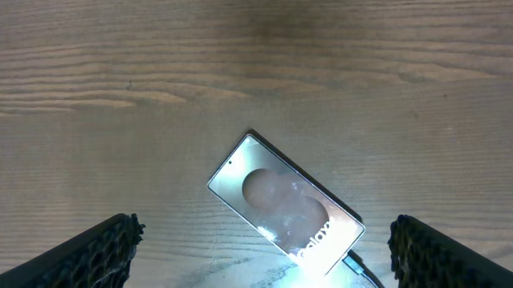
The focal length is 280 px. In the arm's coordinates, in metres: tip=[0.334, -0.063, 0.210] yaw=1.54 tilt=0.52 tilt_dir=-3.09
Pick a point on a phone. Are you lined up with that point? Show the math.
Phone: pixel (267, 190)
Where the gripper would land: (271, 177)
Error right in the picture ≈ -0.006 m
Error up in the picture ≈ -0.013 m
Picture right, in the arm's axes = (cos(yaw), sin(yaw)) = (cos(1.54), sin(1.54)) = (0.031, 1.000)
Picture up, in the arm's axes = (-sin(yaw), cos(yaw)) = (-1.000, 0.031)
Move = error right * picture right + error up * picture up = -0.006 * (0.031, 1.000) + (-0.013) * (-1.000, 0.031) = (0.013, -0.006) m
Goal = tip + move = (0.334, -0.063) + (0.013, -0.006) = (0.347, -0.069) m
Distance to move = sqrt(0.013^2 + (-0.006)^2) = 0.014 m
Lined up (within 0.02 m)? 0.014 < 0.02, so yes
